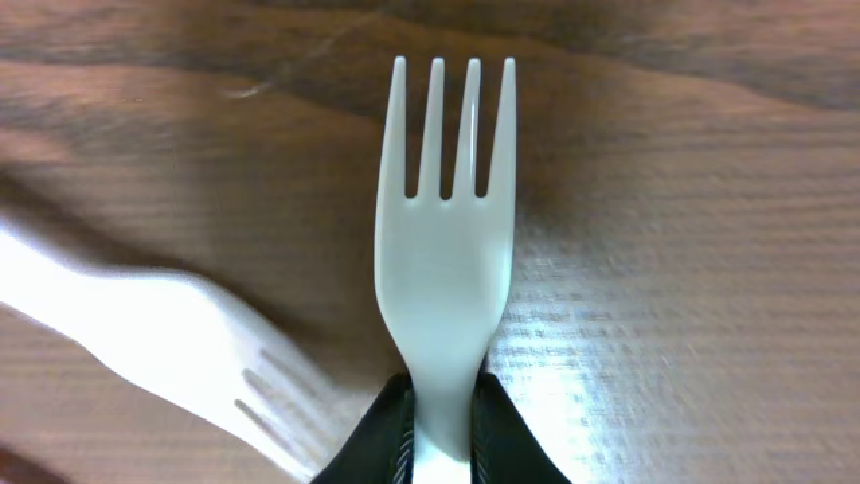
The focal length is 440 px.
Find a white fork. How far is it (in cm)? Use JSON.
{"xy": [444, 248], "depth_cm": 8.7}
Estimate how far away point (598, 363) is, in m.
0.099
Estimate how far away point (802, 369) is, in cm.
9.9
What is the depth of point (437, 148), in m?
0.081
